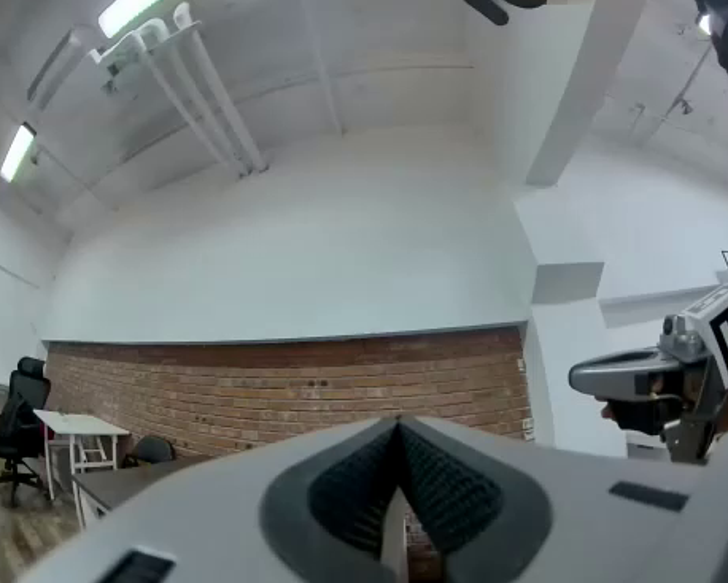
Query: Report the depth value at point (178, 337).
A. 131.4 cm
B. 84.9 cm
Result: A
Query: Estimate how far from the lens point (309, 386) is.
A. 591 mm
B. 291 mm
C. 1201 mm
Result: C
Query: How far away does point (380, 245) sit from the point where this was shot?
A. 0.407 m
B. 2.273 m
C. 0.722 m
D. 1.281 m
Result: D
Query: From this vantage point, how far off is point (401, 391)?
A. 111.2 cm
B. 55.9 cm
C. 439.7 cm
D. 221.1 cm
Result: A
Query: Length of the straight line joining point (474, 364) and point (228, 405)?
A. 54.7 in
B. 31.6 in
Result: A
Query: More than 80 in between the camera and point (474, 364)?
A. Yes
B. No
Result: B
